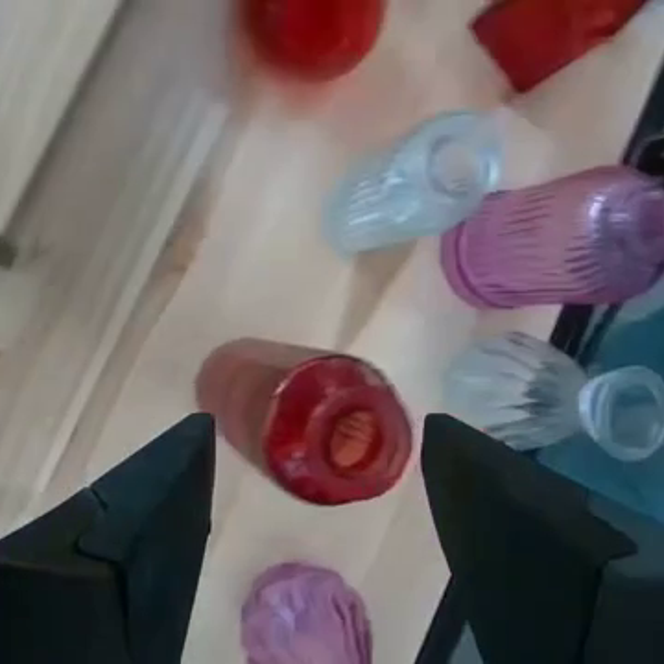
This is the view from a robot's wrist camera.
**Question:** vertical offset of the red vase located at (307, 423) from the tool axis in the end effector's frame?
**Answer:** down: 3.4 centimeters

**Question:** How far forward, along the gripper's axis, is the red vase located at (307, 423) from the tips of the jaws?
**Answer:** 7.0 centimeters

